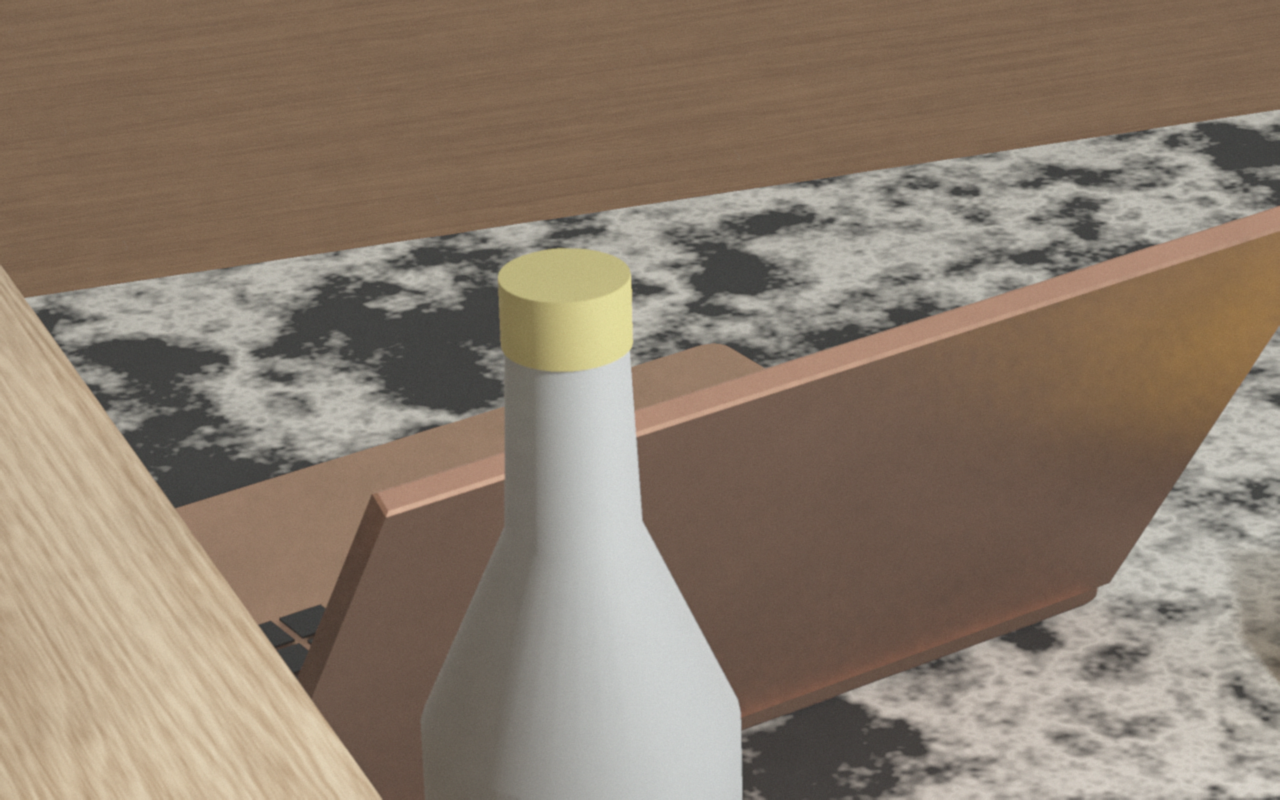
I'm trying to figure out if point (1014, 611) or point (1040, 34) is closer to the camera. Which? It looks like point (1014, 611) is nearer.
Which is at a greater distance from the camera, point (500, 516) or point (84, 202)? Point (84, 202) is further away.
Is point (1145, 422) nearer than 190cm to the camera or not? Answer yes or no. yes
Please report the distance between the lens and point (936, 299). I'd say 167cm.
